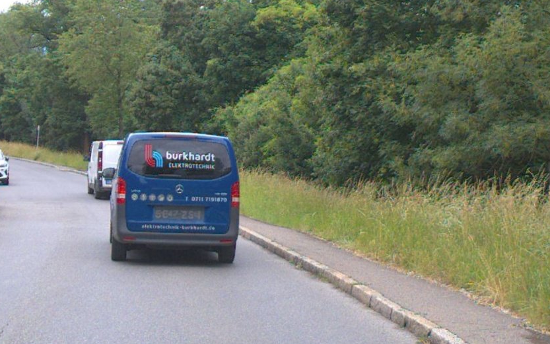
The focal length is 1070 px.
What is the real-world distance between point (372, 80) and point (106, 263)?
1235 centimetres

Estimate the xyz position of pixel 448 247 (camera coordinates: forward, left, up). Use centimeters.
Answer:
(1445, -234, -97)

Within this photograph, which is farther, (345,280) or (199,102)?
(199,102)

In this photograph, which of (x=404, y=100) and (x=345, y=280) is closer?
(x=345, y=280)

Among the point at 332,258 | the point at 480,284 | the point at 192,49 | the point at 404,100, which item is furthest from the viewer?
the point at 192,49

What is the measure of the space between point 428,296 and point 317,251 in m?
6.35

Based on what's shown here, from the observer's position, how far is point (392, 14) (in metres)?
26.7

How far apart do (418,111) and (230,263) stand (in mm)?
9935

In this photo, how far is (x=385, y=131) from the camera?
2683 centimetres

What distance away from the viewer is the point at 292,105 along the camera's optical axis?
3930cm

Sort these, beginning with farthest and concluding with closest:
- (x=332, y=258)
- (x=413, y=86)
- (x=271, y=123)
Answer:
(x=271, y=123) > (x=413, y=86) > (x=332, y=258)

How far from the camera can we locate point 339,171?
99.5ft

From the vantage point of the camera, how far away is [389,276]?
45.2ft

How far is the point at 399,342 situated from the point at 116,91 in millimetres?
68578

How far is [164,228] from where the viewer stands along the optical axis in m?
14.7

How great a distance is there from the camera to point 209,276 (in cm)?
1427

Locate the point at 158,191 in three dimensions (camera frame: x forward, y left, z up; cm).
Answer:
(1472, 162, -25)

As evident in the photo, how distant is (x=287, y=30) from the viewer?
2282 inches

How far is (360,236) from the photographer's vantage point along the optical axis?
1870 cm

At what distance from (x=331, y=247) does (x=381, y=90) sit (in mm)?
7448

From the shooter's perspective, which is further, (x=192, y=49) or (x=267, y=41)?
(x=192, y=49)

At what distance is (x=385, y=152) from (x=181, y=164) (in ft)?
40.4

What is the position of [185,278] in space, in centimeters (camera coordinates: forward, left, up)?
(1412, 119, -134)
